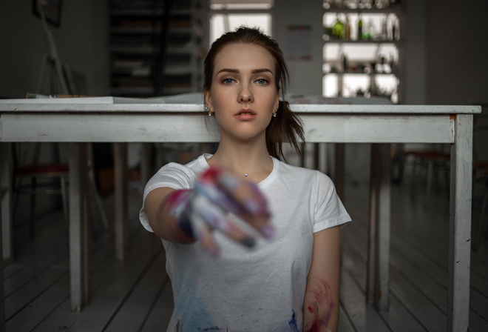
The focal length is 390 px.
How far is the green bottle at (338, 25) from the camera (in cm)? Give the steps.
Endpoints: (338, 15), (334, 37)
True size ≈ 31.5 cm
Apparent size = √((338 - 334)² + (37 - 15)²) = 22 px
Depth = focal length · true size / apparent size = 390 · 31.5 / 22 = 558.4 cm
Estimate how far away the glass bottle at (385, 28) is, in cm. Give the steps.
Endpoints: (384, 18), (384, 40)
True size ≈ 30.0 cm
Apparent size = 40 - 18 = 22 px
Depth = focal length · true size / apparent size = 390 · 30.0 / 22 = 531.8 cm
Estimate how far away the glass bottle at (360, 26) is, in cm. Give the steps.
Endpoints: (360, 16), (360, 40)
True size ≈ 32.2 cm
Apparent size = 40 - 16 = 24 px
Depth = focal length · true size / apparent size = 390 · 32.2 / 24 = 523.3 cm
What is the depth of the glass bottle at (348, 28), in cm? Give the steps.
Endpoints: (348, 14), (348, 40)
True size ≈ 35.0 cm
Apparent size = 40 - 14 = 26 px
Depth = focal length · true size / apparent size = 390 · 35.0 / 26 = 525.0 cm
